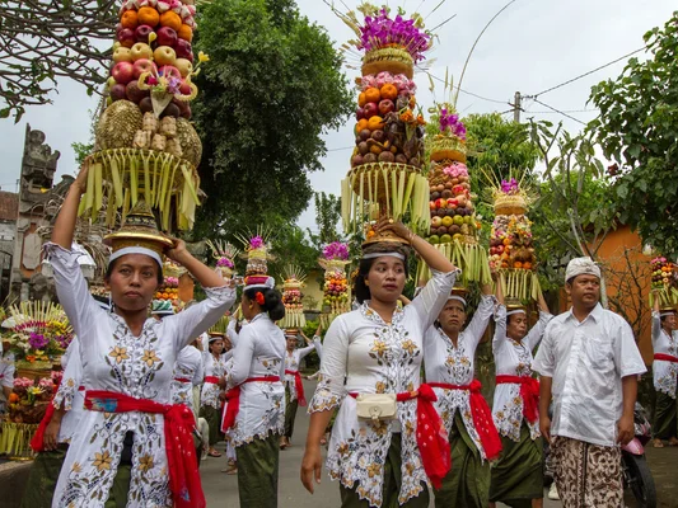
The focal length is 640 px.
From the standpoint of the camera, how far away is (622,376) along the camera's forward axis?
422 cm

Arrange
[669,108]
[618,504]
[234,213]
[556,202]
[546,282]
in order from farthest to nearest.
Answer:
[234,213] → [546,282] → [556,202] → [669,108] → [618,504]

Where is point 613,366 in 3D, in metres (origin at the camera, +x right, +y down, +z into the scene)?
(1.83, 0.75, 4.29)

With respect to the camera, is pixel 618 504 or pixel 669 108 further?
pixel 669 108

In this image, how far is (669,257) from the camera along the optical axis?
5.58m

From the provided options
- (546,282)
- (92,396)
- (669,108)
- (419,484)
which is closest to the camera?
(92,396)

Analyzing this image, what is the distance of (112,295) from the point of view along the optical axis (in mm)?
3042

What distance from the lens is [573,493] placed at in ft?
13.8

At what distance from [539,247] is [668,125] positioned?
5.53m

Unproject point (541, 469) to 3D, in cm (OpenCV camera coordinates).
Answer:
(184, 196, 585)

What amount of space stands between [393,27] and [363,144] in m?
0.86

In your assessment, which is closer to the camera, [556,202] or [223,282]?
[223,282]

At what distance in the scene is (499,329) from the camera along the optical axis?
19.4 feet

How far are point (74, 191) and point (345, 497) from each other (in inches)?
81.8

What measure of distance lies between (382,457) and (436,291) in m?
0.98

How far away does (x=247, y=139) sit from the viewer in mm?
17132

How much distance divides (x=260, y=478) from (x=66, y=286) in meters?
3.12

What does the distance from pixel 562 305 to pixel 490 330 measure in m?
6.29

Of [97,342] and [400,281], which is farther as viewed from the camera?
[400,281]

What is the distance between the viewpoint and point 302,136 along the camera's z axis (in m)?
18.5

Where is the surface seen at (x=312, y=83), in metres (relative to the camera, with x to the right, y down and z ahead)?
(-0.76, -4.89, 18.39)

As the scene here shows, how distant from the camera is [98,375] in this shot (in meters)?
2.84

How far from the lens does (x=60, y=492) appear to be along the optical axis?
276cm
